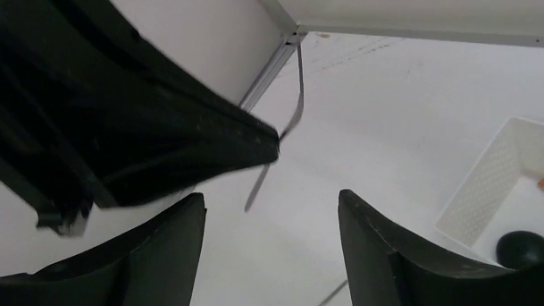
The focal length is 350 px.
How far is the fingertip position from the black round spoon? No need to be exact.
275 mm
